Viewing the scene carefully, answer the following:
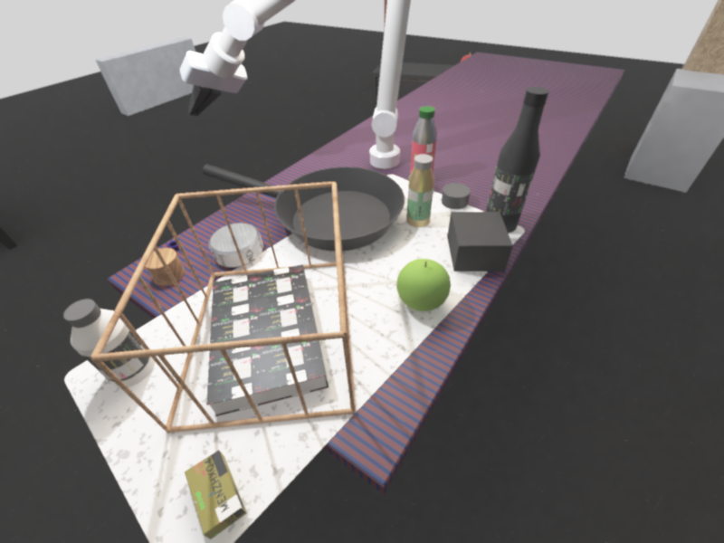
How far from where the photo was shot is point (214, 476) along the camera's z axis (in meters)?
0.358

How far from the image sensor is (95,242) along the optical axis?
173.2 centimetres

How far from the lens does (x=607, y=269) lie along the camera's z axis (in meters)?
1.478

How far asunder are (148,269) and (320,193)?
0.350m

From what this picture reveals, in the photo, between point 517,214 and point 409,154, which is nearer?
point 517,214

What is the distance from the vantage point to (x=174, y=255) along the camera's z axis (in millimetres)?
576

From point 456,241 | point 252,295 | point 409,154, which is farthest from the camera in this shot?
point 409,154

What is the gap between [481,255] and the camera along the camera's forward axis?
55.3 centimetres

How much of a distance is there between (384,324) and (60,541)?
1039mm

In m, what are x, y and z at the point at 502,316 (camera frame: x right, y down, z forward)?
(0.518, 0.165, 1.325)

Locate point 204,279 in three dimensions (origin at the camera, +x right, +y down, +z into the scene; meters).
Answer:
(-0.258, 0.013, 0.591)

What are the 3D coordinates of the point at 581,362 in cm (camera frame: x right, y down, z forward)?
(71.8, 29.8, 117.8)

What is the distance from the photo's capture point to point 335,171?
74.9 centimetres

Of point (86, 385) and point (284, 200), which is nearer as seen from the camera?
point (86, 385)

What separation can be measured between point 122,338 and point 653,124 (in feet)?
7.566

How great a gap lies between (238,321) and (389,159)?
508mm

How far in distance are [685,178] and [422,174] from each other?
6.476ft

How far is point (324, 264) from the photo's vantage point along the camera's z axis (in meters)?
0.594

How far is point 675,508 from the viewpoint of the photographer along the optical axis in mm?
884

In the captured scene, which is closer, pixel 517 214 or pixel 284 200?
pixel 517 214

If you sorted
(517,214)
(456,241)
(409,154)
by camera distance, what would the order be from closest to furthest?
(456,241) < (517,214) < (409,154)

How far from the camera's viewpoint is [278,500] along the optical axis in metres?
0.928

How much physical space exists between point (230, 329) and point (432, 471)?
0.761 metres
